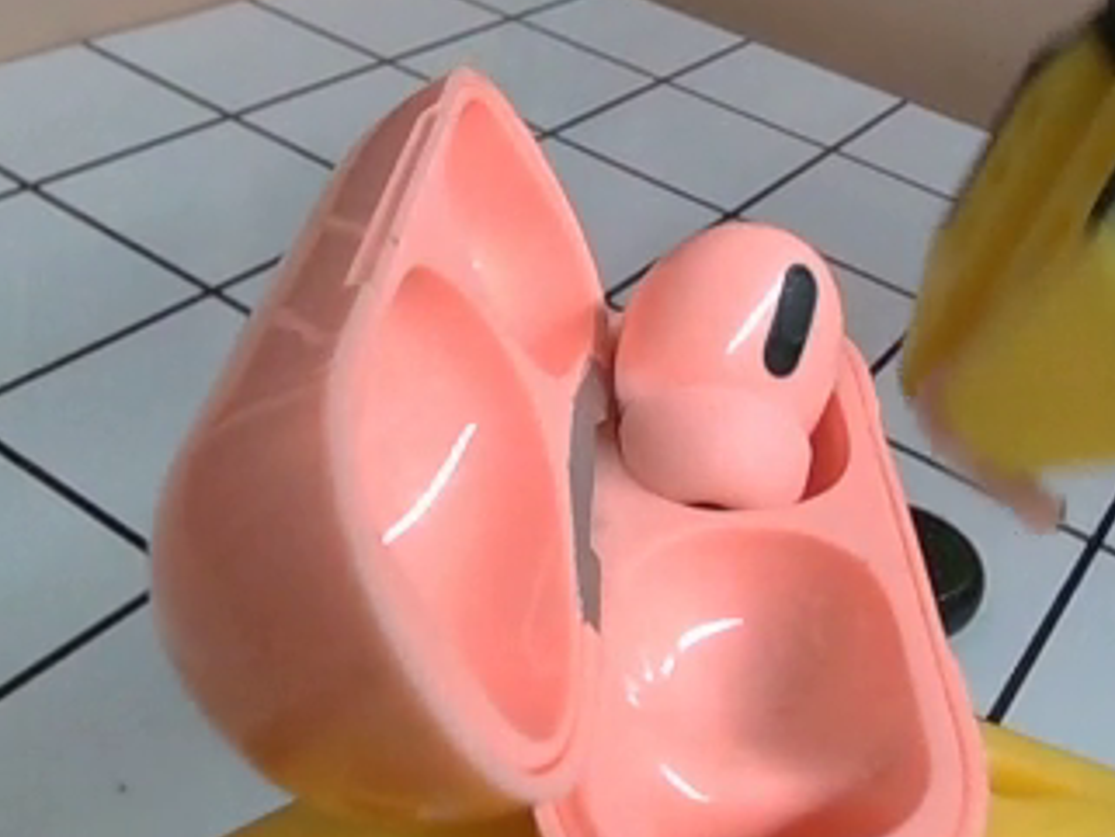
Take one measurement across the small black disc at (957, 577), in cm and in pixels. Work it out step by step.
Actual span ≈ 3.2 cm
Opposite edges: (939, 515), (969, 618)
Span in the image = √((969 − 939)² + (618 − 515)²) = 107 px
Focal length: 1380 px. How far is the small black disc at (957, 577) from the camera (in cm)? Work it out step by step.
Distance from the camera = focal length × actual span ÷ span in the image = 1380 × 3.2 ÷ 107 = 41.3 cm
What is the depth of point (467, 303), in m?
0.07
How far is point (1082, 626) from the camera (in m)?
0.42
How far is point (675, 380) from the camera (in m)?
0.09
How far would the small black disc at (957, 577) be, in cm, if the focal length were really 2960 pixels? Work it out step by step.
Distance from the camera = focal length × actual span ÷ span in the image = 2960 × 3.2 ÷ 107 = 88.5 cm
